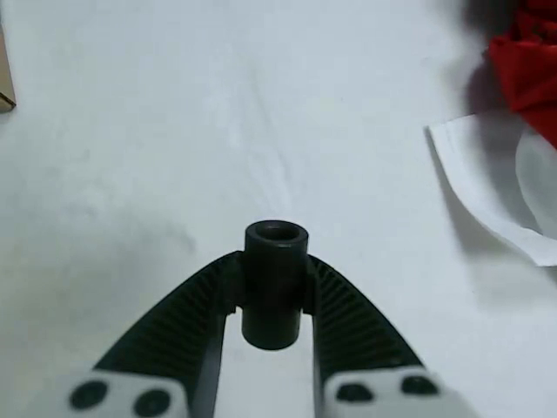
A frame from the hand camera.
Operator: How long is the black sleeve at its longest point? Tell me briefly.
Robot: Probably 46 millimeters.
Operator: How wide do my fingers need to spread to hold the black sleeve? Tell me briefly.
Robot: Around 21 millimeters, I'd say.
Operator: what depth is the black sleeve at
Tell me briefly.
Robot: 128 millimeters.
